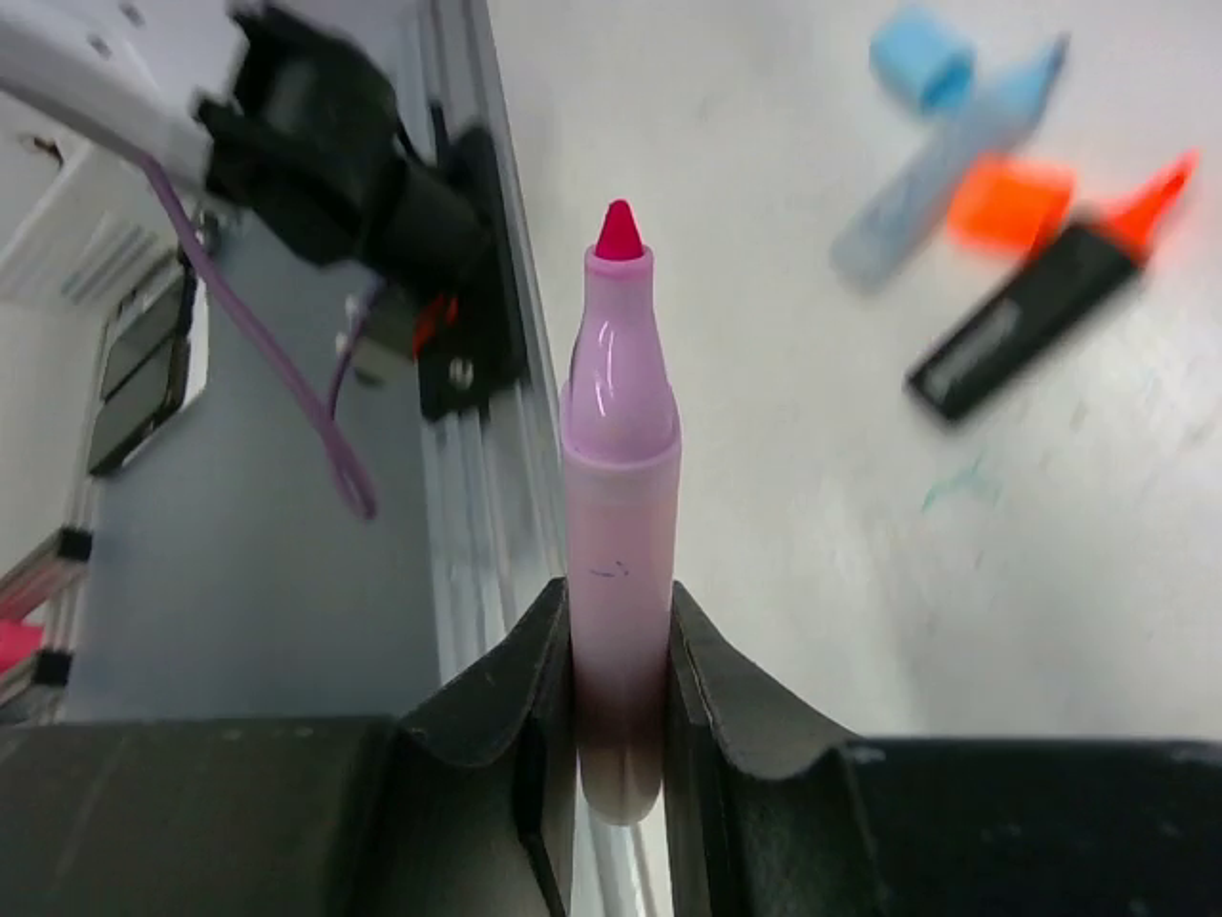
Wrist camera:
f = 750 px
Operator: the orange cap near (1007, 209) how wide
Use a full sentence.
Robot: The breadth of the orange cap near (1007, 209) is about 3.4 cm.
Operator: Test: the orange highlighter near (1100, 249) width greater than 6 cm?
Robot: nope
